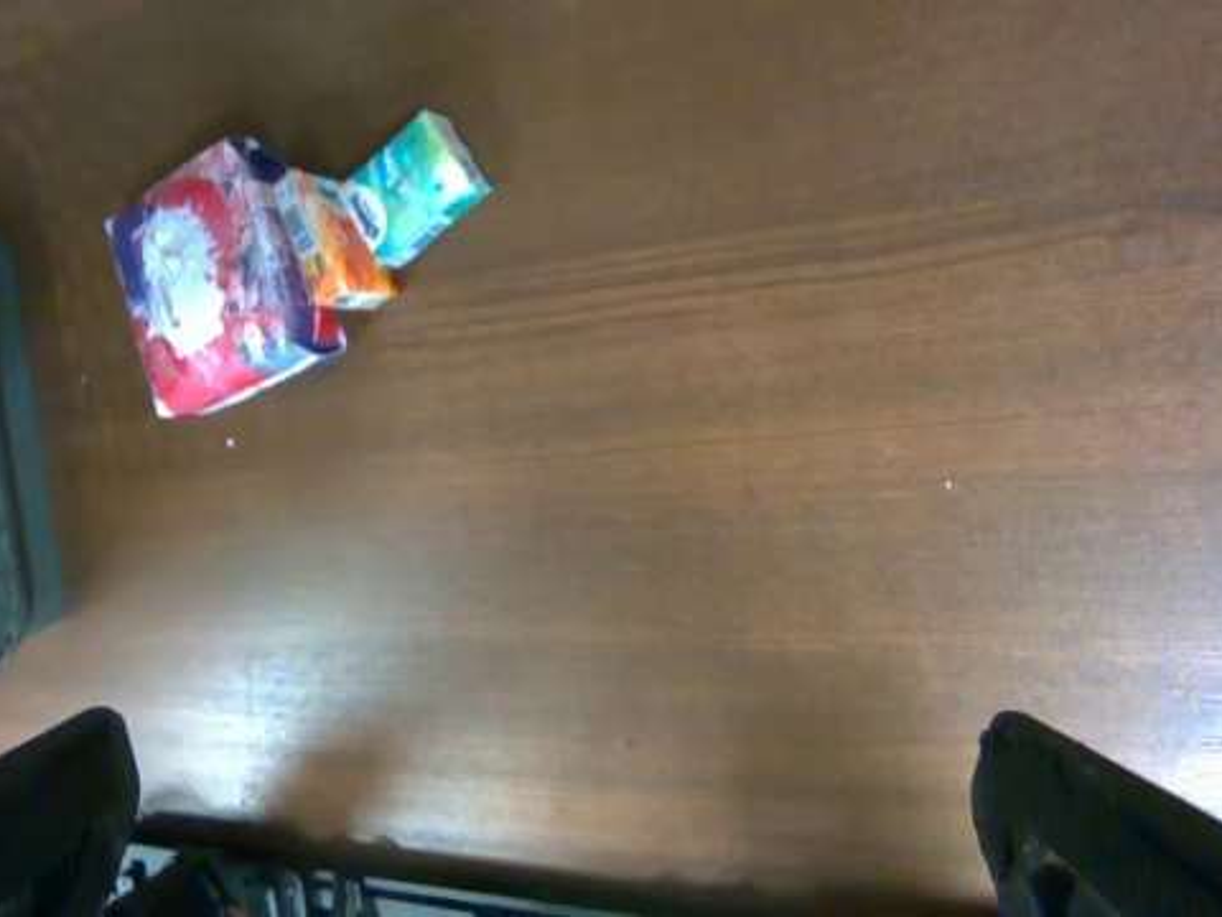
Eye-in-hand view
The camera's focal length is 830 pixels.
In a horizontally flipped copy of this photo, which side of the tissue packet at pixel 230,327 would the teal packet at pixel 416,187 be on: left or right?
(1) right
(2) left
Answer:
(2) left
A person faces the camera. To push the teal packet at pixel 416,187 toward the tissue packet at pixel 230,327, which way should they slide it, their right or left?
(1) left
(2) right
Answer:
(2) right
Trimming the image upward from its lower edge, which of the teal packet at pixel 416,187 or the tissue packet at pixel 230,327 is the first to be trimmed off?
(1) the tissue packet
(2) the teal packet
Answer:
(1) the tissue packet
